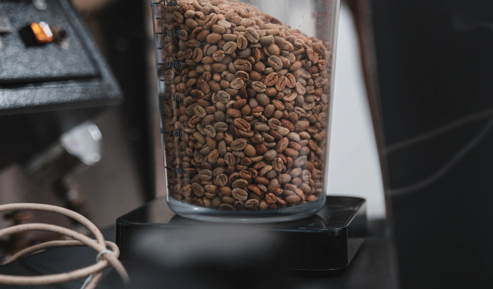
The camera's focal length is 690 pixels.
- Give me the range from the camera to the black digital scale. Measure in cm.
= 44.7
- Could you tell me how far apart the spot at pixel (10, 82) and the black digital scale at (301, 235) really are? Measure in cm.
= 23.9
- What's the camera's distance to the spot at pixel (236, 140)? Measure in cm.
= 44.8
- What is the direct line distance between the spot at pixel (253, 71) and the spot at pixel (236, 140)? Measure in cm.
= 4.6
